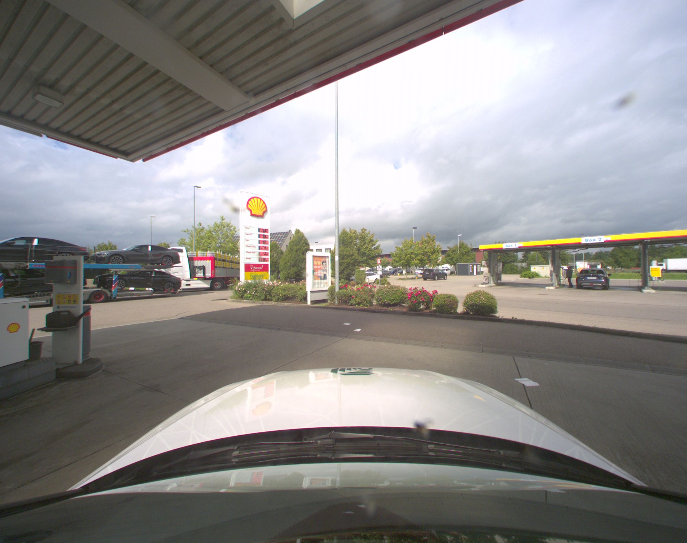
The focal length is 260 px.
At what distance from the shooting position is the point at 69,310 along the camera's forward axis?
13.9 ft

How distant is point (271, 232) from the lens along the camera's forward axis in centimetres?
1814

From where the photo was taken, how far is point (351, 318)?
348 inches

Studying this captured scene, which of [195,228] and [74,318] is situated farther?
[195,228]

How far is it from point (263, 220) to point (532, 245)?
20.5 meters

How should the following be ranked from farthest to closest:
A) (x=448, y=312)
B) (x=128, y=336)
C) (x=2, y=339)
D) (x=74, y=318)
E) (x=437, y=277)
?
(x=437, y=277) → (x=448, y=312) → (x=128, y=336) → (x=74, y=318) → (x=2, y=339)

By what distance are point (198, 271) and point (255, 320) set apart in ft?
58.2

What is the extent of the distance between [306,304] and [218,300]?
7232mm

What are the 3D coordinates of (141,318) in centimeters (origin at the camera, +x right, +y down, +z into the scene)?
(-787, 181, 979)

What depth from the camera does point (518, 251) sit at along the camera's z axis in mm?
23999

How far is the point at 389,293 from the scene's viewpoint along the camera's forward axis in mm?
10245

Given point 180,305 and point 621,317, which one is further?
point 180,305

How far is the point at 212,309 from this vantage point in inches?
470

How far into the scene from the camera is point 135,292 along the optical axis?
16.4 metres

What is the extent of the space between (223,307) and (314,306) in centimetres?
460

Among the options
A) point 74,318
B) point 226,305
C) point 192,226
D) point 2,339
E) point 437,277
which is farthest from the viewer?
point 192,226

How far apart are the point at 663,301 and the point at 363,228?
25773 mm

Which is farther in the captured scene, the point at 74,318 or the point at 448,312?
the point at 448,312

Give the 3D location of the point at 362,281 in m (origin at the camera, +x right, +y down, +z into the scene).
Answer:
(1.34, 1.08, 24.95)

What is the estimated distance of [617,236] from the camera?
16.8m

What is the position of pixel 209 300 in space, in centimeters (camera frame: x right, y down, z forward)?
(-896, 197, 1664)

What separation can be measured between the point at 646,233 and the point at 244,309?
940 inches

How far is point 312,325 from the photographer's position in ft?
25.4
